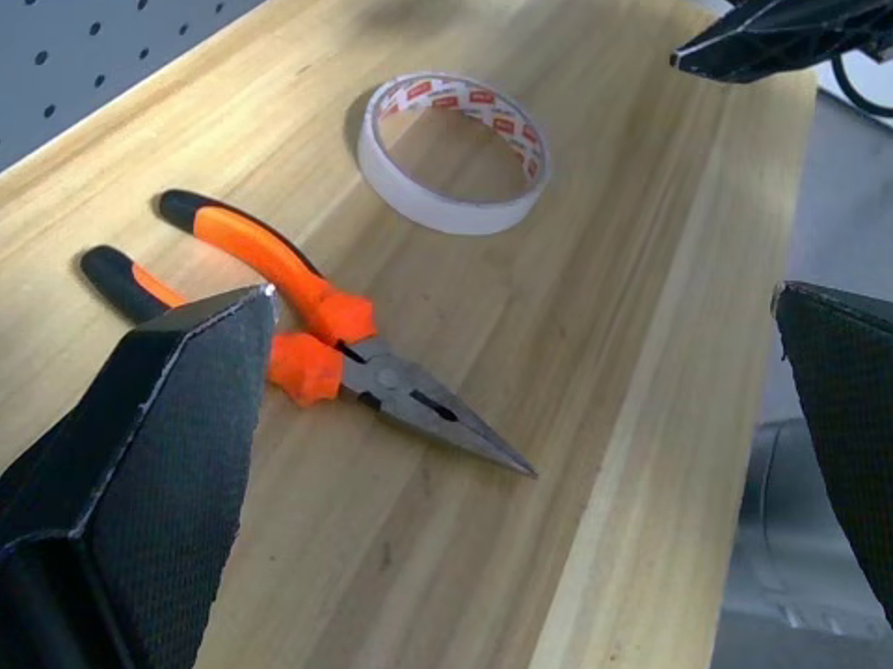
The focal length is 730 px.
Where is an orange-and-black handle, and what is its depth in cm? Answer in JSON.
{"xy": [339, 318], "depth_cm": 25.1}
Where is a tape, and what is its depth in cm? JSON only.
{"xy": [434, 210], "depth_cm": 30.3}
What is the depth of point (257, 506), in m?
0.219
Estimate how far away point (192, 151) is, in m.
0.295
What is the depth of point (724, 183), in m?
0.390
